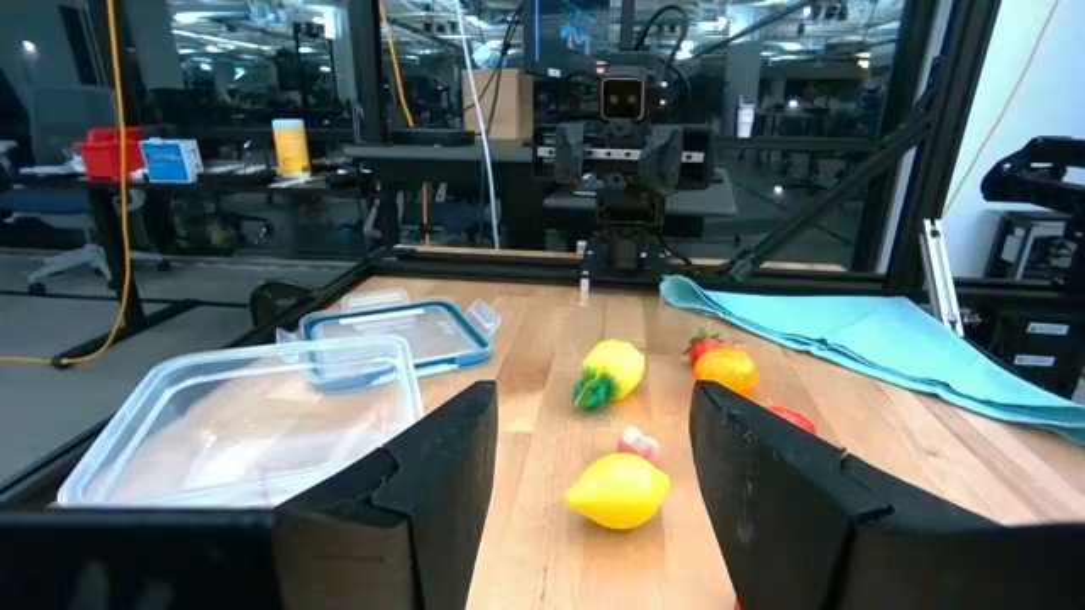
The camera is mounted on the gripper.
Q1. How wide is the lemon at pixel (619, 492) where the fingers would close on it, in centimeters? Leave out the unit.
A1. 4.7

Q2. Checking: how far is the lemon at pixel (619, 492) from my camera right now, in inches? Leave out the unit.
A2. 12.4

